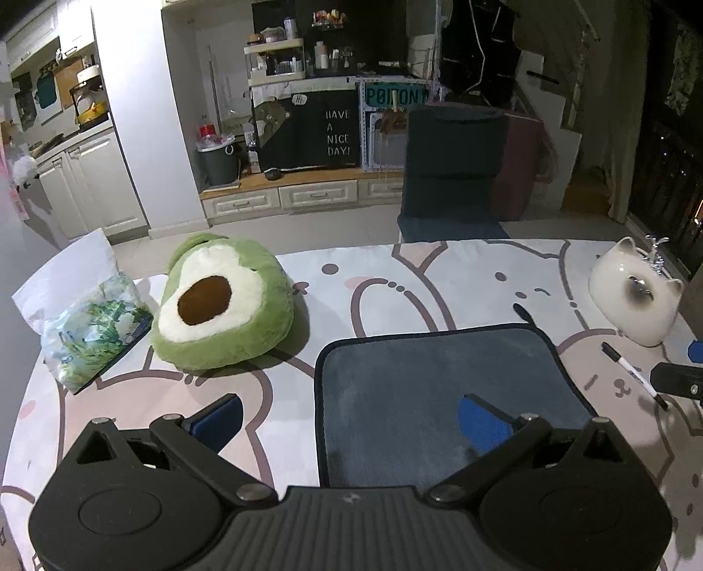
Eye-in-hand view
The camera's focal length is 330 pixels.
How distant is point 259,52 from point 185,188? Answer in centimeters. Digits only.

93.0

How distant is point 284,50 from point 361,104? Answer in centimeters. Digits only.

55.6

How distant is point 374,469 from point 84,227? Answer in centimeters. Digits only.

259.2

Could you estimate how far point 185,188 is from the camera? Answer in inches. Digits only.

67.2

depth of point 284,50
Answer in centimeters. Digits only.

131.3

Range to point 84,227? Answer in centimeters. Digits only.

173.6

